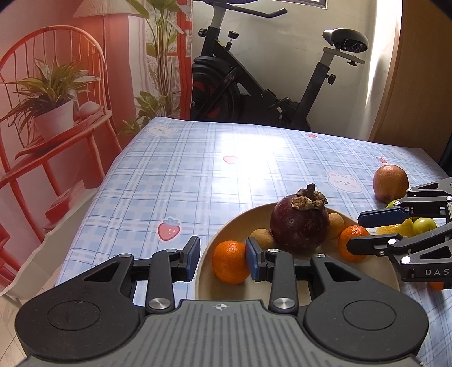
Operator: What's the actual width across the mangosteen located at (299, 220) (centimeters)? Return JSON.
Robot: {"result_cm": 5.7}
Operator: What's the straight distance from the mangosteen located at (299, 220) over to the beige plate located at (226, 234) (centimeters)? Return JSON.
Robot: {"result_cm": 6.9}
